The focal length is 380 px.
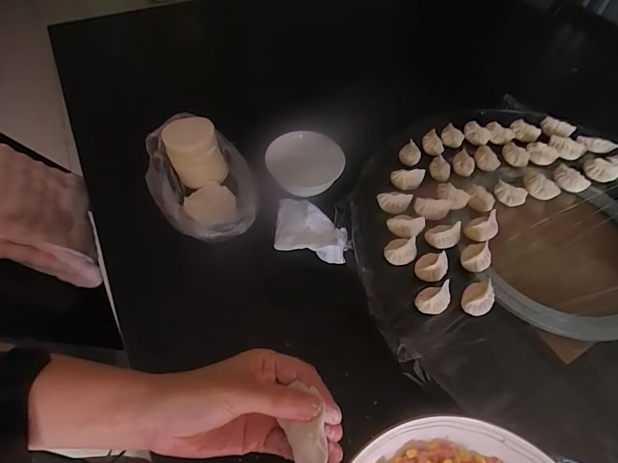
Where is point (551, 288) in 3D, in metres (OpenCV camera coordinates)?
(0.333, 0.078, 0.527)

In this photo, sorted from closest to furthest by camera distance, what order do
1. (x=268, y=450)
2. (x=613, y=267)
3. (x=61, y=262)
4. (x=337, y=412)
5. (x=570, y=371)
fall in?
(x=337, y=412) → (x=268, y=450) → (x=570, y=371) → (x=613, y=267) → (x=61, y=262)

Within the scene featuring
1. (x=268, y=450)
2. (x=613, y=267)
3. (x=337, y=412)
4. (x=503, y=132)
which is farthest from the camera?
(x=503, y=132)

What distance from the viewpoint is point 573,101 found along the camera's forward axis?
142.2 cm

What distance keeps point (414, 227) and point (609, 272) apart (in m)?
0.28

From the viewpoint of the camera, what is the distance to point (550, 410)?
421 mm

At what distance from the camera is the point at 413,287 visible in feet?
1.66

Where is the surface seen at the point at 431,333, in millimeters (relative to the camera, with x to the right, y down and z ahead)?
(149, 123, 467)

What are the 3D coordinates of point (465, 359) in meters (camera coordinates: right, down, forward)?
(0.183, 0.150, 0.449)

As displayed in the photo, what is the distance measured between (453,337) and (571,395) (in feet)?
0.45

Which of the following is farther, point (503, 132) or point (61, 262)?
point (503, 132)

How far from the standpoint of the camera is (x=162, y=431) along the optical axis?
0.25 metres

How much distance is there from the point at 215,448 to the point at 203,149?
43.7cm

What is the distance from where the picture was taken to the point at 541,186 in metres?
0.61

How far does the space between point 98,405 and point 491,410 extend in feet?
1.26

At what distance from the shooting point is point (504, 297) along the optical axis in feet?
1.65

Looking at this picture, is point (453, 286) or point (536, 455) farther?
point (453, 286)

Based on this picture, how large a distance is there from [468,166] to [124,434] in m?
0.59

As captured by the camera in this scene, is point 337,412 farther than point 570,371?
No

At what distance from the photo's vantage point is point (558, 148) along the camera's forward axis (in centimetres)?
67.7

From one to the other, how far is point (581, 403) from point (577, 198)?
1.128 feet

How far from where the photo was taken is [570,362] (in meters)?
0.48

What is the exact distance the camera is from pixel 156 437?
0.823ft
